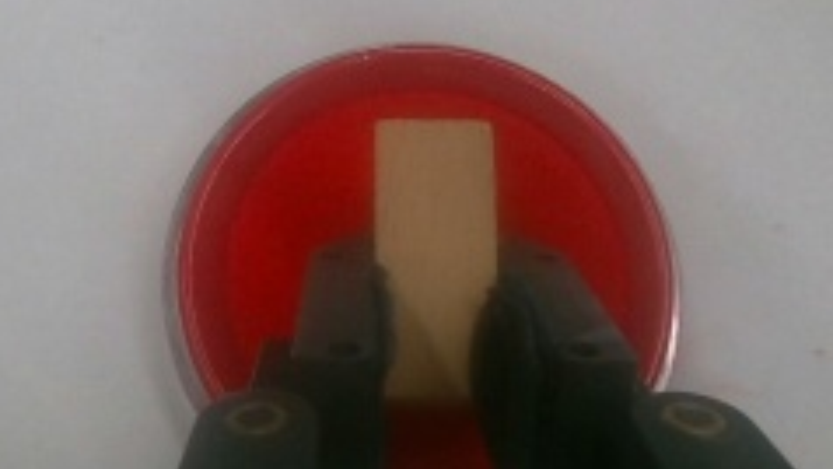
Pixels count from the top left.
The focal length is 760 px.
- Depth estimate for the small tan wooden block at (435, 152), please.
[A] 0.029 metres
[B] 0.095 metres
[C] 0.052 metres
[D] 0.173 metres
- B
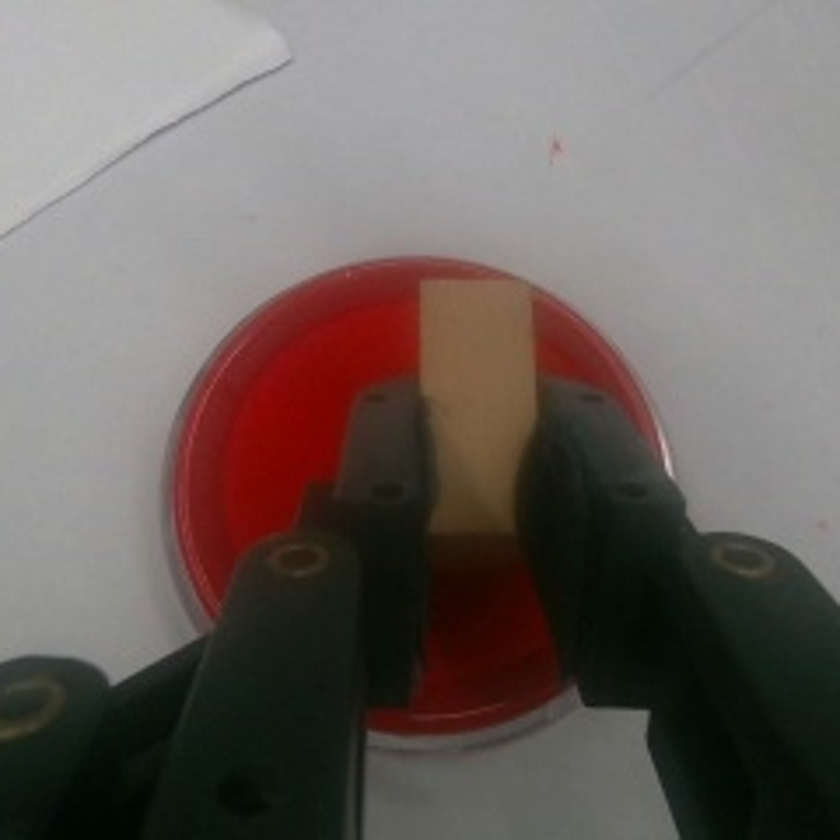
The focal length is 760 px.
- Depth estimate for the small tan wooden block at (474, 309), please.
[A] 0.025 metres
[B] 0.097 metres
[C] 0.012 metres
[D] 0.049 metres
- B
